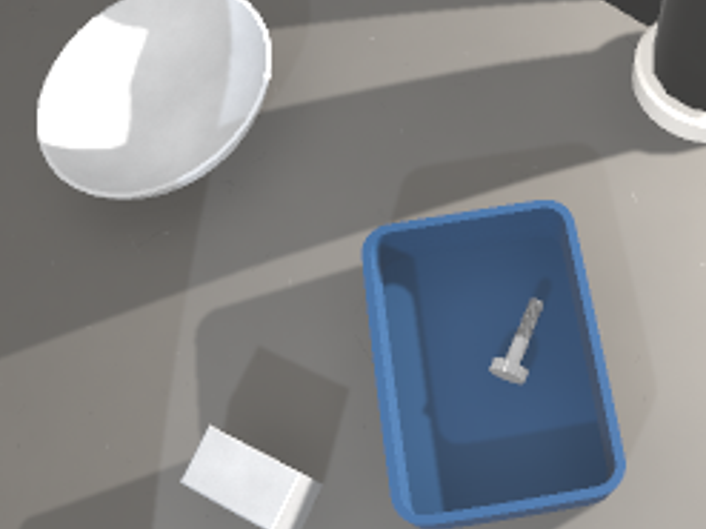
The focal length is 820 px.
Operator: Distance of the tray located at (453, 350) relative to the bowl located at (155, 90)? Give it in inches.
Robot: 10.7 inches
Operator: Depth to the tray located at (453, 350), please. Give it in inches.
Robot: 17.2 inches
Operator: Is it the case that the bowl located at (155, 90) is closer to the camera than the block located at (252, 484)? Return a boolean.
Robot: false
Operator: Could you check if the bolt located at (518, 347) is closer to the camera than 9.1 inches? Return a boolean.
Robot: false
